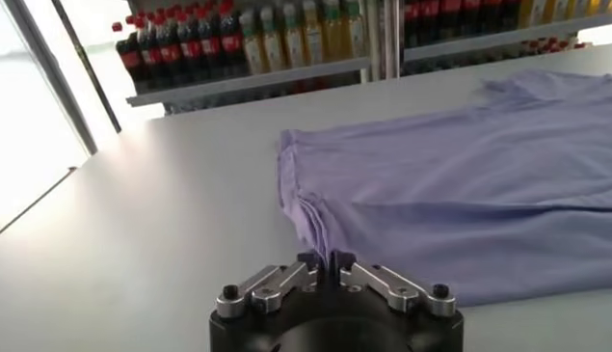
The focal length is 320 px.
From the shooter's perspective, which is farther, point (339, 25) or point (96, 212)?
point (339, 25)

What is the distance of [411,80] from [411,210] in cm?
41.1

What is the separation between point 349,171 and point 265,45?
0.873m

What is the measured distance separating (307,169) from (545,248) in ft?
0.798

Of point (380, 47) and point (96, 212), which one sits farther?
point (380, 47)

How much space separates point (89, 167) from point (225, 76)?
74.0 cm

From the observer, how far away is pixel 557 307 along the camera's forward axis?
0.208m

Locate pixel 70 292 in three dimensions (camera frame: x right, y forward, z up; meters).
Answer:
(-0.210, 0.280, -0.104)

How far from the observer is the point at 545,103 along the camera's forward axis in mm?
450

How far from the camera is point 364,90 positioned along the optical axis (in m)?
0.612

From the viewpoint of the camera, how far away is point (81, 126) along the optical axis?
6.113 feet

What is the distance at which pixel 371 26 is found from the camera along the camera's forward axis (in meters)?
1.066

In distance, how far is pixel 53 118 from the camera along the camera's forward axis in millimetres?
1854

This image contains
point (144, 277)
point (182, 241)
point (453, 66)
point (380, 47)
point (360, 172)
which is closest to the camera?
point (144, 277)

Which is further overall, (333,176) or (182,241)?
(333,176)

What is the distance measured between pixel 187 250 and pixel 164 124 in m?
0.384

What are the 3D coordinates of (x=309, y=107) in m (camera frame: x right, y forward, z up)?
(0.007, 0.583, 0.125)

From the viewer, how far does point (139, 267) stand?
296mm

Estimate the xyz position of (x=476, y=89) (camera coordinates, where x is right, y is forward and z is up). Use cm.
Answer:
(29.6, 54.4, 15.0)

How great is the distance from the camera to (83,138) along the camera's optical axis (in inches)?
74.70

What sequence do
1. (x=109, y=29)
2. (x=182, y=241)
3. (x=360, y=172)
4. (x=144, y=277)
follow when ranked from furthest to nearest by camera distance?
(x=109, y=29) > (x=360, y=172) > (x=182, y=241) > (x=144, y=277)

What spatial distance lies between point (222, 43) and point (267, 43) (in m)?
0.157

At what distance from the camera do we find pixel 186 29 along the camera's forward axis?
106.0 centimetres
